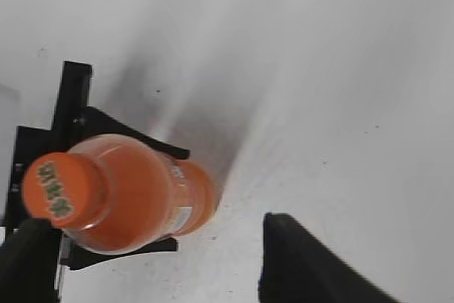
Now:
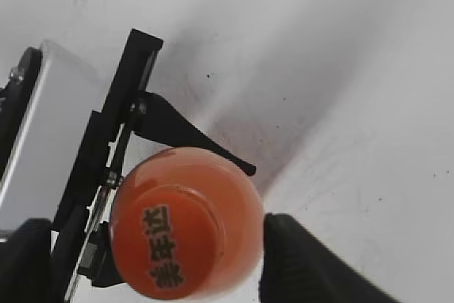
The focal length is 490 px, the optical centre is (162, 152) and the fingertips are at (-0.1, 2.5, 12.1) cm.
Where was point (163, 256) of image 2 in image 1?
[55, 195]
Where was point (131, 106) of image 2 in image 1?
[73, 121]
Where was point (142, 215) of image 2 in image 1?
[37, 171]
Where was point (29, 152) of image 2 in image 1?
out of view
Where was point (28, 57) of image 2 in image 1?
out of view
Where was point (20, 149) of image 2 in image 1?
out of view
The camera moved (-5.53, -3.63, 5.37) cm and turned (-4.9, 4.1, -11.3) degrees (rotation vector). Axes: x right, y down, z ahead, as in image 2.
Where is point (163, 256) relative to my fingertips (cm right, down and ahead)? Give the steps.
In image 1: (55, 195)
Lens distortion: small
Without the rotation = (55, 195) rotated by (4.9, -4.1, 11.3) degrees = (16, 128)
Shift in x = 16 − 163 = -147 px
Pixels from centre = 16 − 162 = -146 px
Depth = (focal length × move right − pixels from centre × move ahead) / shift = (490 × (-5.53) − (-146) × 5.37) / (-147) = (-2709.7 − (-784.02)) / (-147) = -1925.68 / (-147) = 13.1 cm
Right of the camera = (x − centre x) × depth / focal length = (163 − 162) × 13.1 / 490 = 0.0 cm
Down from the camera = (y − centre y) × depth / focal length = (256 − 152) × 13.1 / 490 = 2.8 cm
Offset = (right, down, depth) − fingertips = (0.0, 2.8, 13.1) − (-0.1, 2.5, 12.1) = (0.1, 0.3, 1.0) cm
Between the fingers? maybe
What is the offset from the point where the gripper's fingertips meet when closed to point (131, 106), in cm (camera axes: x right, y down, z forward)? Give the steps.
In image 1: (73, 121)
Lens distortion: small
Without the rotation = (73, 121) rotated by (4.9, -4.1, 11.3) degrees = (48, 57)
Shift in x = 48 − 131 = -83 px
Pixels from centre = 48 − 162 = -114 px
Depth = (focal length × move right − pixels from centre × move ahead) / shift = (490 × (-5.53) − (-114) × 5.37) / (-83) = (-2709.7 − (-612.18)) / (-83) = -2097.52 / (-83) = 25.3 cm
Right of the camera = (x − centre x) × depth / focal length = (131 − 162) × 25.3 / 490 = -1.6 cm
Down from the camera = (y − centre y) × depth / focal length = (106 − 152) × 25.3 / 490 = -2.4 cm
Offset = (right, down, depth) − fingertips = (-1.6, -2.4, 25.3) − (-0.1, 2.5, 12.1) = (-1.5, -4.9, 13.2) cm
Between the fingers? no
